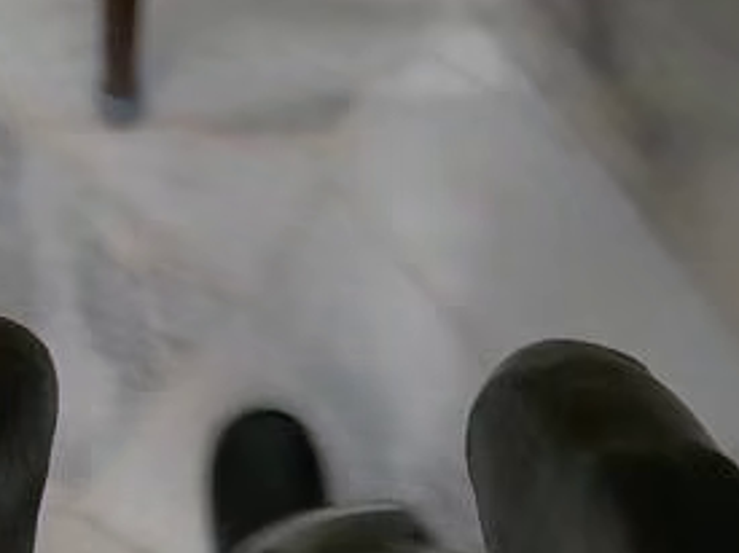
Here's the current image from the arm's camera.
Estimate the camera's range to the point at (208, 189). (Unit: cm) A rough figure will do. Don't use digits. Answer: sixty-one centimetres
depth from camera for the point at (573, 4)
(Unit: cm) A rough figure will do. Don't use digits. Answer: sixty-five centimetres
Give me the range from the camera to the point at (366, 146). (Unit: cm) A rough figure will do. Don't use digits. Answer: sixty-three centimetres
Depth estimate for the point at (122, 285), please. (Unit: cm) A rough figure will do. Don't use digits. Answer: sixty centimetres
